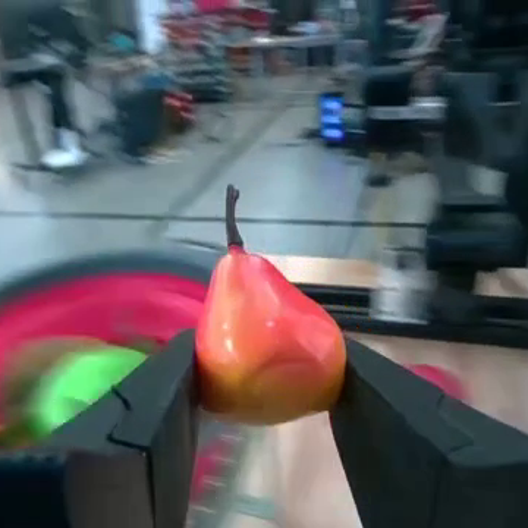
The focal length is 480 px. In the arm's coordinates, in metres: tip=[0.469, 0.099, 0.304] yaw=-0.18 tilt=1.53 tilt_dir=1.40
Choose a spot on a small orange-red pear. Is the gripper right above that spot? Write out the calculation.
Small orange-red pear: pixel (267, 341)
Where the gripper would land: (263, 351)
Gap right in the picture ≈ 0.000 m
Gap up in the picture ≈ -0.020 m, after correcting for the viewing angle (in raw pixels, the point is above the landing spot)
Picture right, in the arm's axes = (cos(yaw), sin(yaw)) = (cos(-0.18), sin(-0.18)) = (0.984, -0.179)
Picture up, in the arm's axes = (-sin(yaw), cos(yaw)) = (0.179, 0.984)
Move = gap right × picture right + gap up × picture up = 0.000 × (0.984, -0.179) + (-0.020) × (0.179, 0.984) = (-0.004, -0.020) m
Goal = tip + move = (0.469, 0.099) + (-0.004, -0.020) = (0.465, 0.079) m
Distance to move = √((-0.004)² + (-0.020)²) = 0.02040 m
Lined up (within 0.02 m)? 0.02040 ≥ 0.02, so no
